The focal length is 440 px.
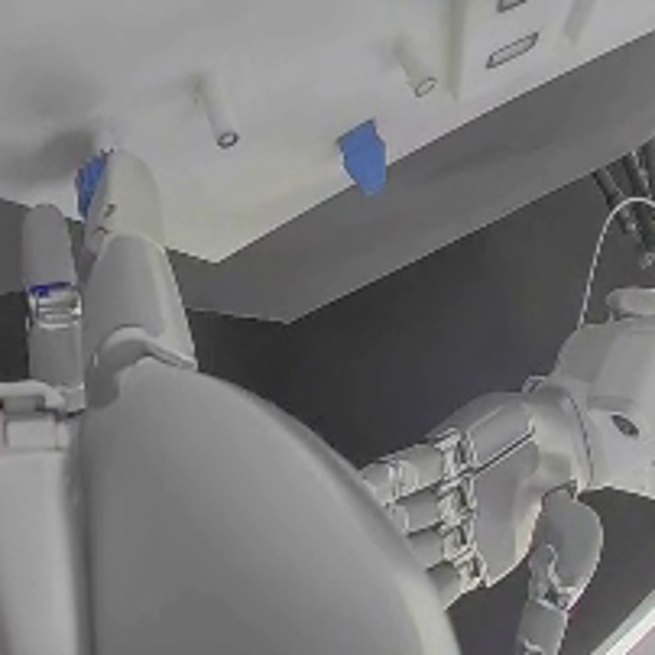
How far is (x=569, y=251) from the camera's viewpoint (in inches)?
38.27

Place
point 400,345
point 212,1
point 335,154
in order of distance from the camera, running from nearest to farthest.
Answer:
1. point 212,1
2. point 335,154
3. point 400,345

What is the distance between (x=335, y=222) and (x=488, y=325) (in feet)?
2.37

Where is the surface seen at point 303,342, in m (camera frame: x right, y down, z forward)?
(-0.053, 0.025, 0.968)

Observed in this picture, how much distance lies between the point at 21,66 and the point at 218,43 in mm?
58

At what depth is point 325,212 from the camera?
30.1cm

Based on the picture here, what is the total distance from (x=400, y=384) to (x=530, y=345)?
1.014 ft

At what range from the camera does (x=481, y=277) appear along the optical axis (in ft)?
3.17

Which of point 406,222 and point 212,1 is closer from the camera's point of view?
point 212,1

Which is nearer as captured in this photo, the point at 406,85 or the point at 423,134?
the point at 406,85

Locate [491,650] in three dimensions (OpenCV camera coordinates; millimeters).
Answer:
(448, 639, 987)

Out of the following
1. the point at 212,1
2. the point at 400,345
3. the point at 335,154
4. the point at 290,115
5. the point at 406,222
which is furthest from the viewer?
the point at 400,345

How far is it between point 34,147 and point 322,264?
32.4 centimetres

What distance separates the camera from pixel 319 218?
0.31 metres

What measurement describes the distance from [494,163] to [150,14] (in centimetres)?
33.6

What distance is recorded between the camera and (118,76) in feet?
0.35

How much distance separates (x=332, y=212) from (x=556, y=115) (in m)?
0.19

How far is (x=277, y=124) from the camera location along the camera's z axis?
17.5 cm

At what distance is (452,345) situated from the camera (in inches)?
37.60

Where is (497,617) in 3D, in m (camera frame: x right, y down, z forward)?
(0.453, 0.566, 0.991)

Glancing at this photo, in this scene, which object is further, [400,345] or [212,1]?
[400,345]

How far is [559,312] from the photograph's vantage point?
38.13 inches

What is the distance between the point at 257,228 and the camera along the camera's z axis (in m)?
0.27
